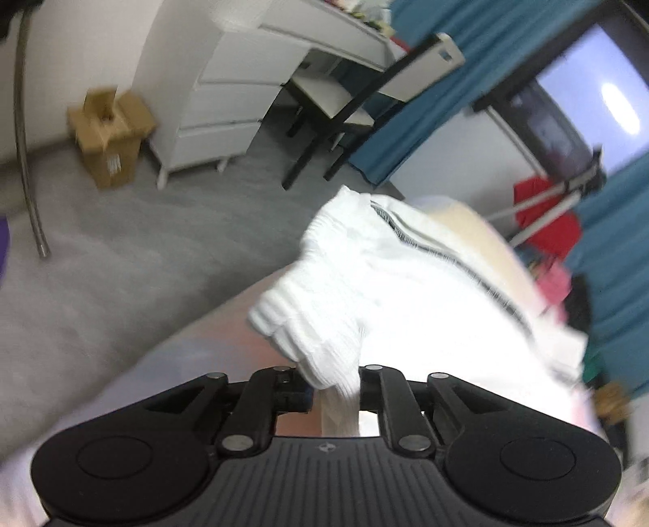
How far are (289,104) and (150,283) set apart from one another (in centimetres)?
160.5

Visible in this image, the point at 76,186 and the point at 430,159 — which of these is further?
the point at 430,159

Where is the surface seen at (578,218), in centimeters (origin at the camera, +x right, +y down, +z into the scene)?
(143.6, -34.4, 126.0)

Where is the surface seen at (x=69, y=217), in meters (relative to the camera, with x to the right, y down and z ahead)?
(-0.909, -0.217, 0.776)

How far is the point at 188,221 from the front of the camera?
1.079m

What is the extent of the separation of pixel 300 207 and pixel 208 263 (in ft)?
2.010

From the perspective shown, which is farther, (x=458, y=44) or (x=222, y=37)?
(x=458, y=44)

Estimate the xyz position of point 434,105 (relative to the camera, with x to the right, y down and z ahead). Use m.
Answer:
(0.647, -1.038, 1.526)

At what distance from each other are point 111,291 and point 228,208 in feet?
1.987

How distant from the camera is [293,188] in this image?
152.8 cm

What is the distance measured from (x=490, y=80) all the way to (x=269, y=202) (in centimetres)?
144.0

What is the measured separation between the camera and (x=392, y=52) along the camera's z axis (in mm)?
1146

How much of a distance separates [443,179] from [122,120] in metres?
1.782

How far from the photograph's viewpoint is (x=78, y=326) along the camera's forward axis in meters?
0.682

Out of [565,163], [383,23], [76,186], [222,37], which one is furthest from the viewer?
[565,163]

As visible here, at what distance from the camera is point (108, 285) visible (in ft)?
2.599

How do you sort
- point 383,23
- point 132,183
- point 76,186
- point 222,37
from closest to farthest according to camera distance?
point 222,37, point 76,186, point 132,183, point 383,23

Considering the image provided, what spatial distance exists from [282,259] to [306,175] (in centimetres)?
63.8

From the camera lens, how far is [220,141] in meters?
1.033

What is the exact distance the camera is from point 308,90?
121.5 centimetres

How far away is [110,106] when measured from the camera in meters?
0.823

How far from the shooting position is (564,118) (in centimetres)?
127.0

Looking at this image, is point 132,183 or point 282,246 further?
point 282,246
